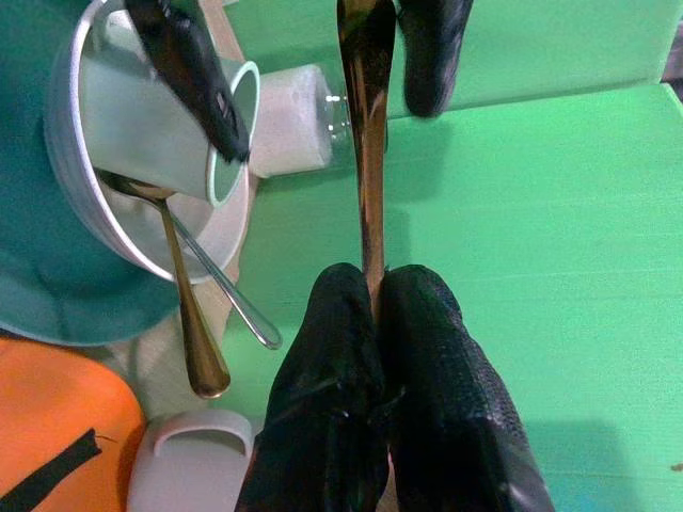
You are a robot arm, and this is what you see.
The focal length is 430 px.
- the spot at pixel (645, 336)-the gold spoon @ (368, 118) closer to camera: gold spoon @ (368, 118)
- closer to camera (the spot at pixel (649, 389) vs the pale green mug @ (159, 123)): pale green mug @ (159, 123)
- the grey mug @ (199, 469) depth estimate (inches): 9.4
